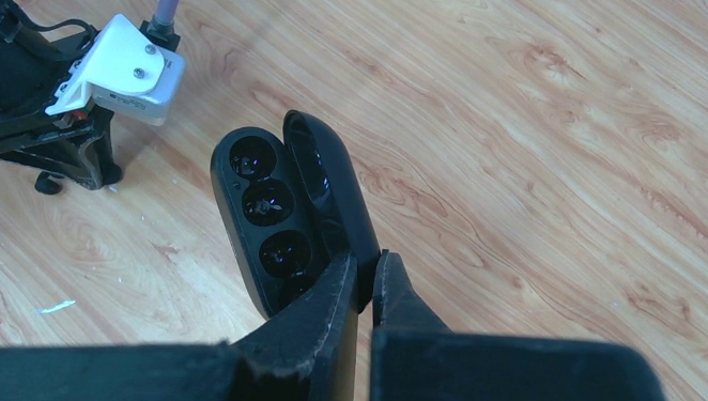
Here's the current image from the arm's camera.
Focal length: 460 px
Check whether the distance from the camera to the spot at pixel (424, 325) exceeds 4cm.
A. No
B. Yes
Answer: B.
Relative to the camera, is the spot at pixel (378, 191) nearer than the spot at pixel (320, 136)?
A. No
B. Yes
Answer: A.
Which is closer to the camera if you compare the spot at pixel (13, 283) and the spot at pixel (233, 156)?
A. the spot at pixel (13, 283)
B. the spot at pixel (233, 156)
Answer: B.
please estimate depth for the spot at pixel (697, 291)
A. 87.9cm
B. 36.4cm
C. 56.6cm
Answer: B.
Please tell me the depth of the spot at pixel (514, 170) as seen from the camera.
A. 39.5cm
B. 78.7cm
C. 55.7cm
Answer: A.
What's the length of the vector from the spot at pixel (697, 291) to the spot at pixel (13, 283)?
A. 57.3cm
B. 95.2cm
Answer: A.
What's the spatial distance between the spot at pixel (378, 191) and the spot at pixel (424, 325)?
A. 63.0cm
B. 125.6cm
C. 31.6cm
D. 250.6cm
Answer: C.
